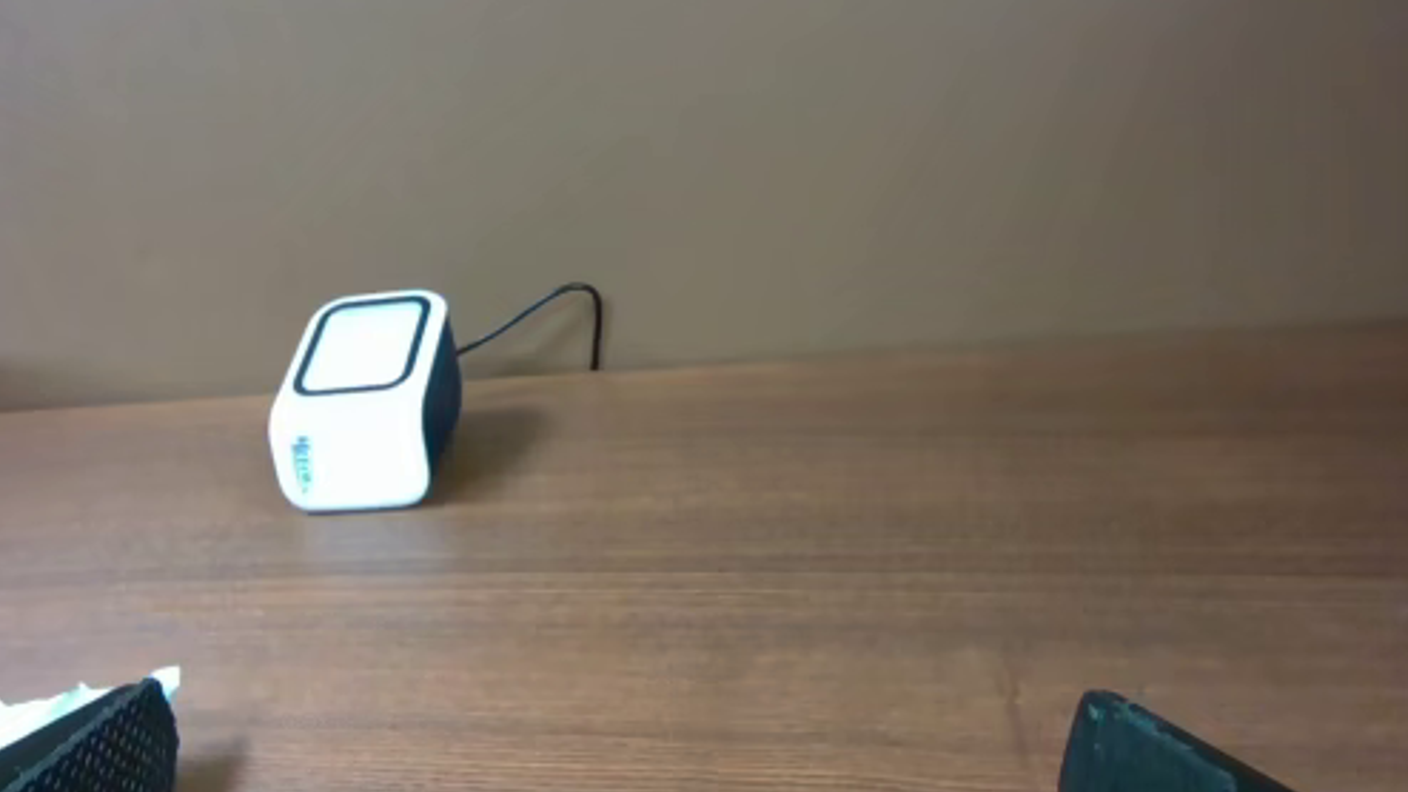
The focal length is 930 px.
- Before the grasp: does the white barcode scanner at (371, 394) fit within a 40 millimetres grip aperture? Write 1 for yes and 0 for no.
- 0
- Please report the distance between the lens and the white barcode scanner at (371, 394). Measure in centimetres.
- roughly 50.5 centimetres
